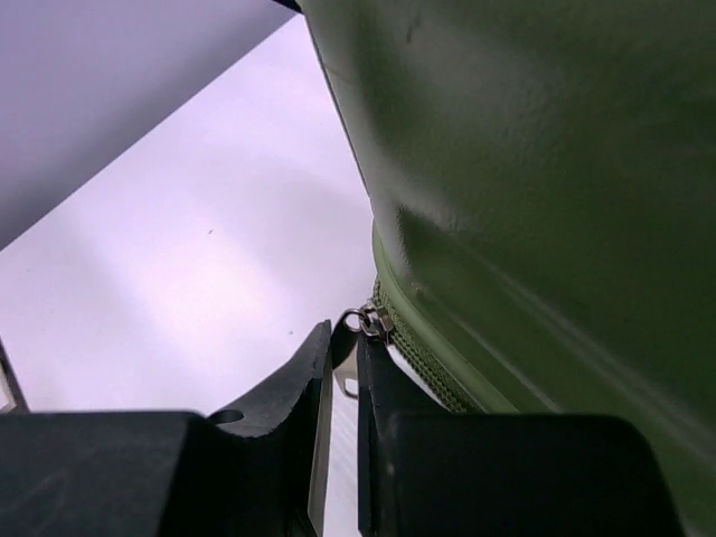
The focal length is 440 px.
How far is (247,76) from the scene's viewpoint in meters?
0.41

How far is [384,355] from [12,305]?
1.206 feet

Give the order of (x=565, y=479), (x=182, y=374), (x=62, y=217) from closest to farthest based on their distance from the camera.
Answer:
(x=565, y=479)
(x=182, y=374)
(x=62, y=217)

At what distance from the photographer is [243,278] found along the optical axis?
0.30 meters

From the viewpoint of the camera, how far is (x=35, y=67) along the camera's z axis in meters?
0.36

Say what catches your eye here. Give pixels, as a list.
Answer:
- green zip track (420, 358)

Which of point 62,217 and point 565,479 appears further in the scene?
point 62,217

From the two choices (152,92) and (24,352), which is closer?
(24,352)

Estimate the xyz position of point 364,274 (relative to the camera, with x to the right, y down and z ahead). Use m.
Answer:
(0.002, 0.002, 0.275)

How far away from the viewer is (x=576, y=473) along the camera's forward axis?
31mm

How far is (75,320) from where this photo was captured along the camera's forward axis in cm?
32.2

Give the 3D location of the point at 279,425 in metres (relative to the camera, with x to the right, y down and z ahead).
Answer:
(-0.012, 0.023, 0.065)

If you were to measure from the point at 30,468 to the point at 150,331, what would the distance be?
0.29 meters

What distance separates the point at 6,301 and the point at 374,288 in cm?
30.4

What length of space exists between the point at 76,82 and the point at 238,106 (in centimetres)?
14.2

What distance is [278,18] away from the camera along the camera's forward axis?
0.47 m

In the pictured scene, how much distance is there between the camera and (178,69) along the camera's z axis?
43.1 centimetres

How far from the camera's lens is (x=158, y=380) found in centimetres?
27.9
